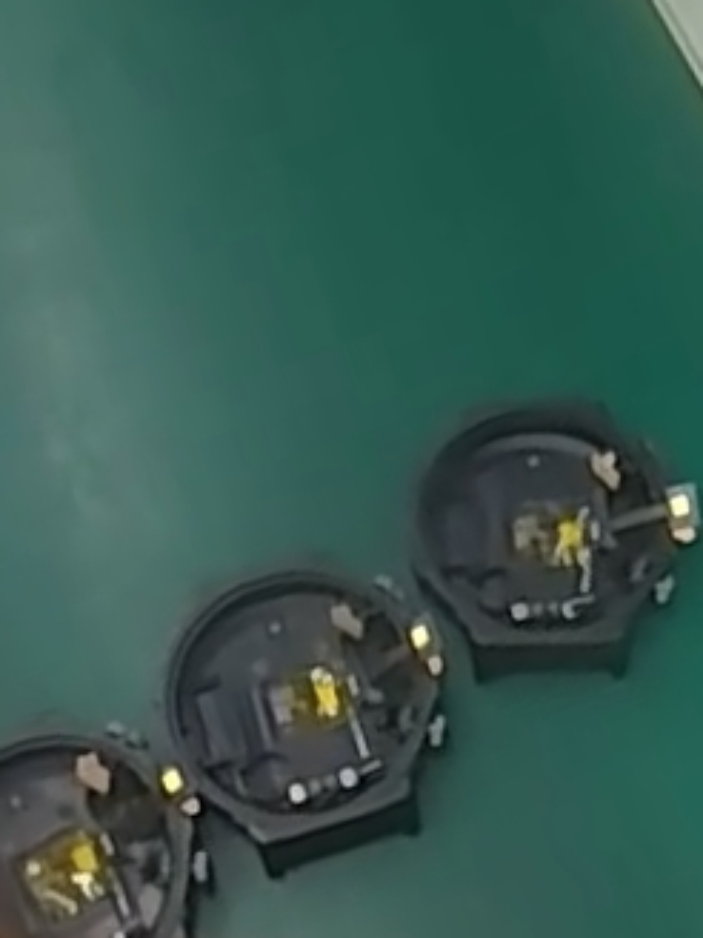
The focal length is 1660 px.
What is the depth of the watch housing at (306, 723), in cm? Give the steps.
Edges: (277, 572), (277, 878)
Physical size ≈ 5.4 cm
Size in the image = 878 - 572 = 306 px
Depth = focal length * physical size / size in the image = 1660 * 5.4 / 306 = 29.3 cm
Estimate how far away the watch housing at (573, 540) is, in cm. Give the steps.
Edges: (412, 540), (697, 540)
Physical size ≈ 5.3 cm
Size in the image = 697 - 412 = 285 px
Depth = focal length * physical size / size in the image = 1660 * 5.3 / 285 = 30.9 cm
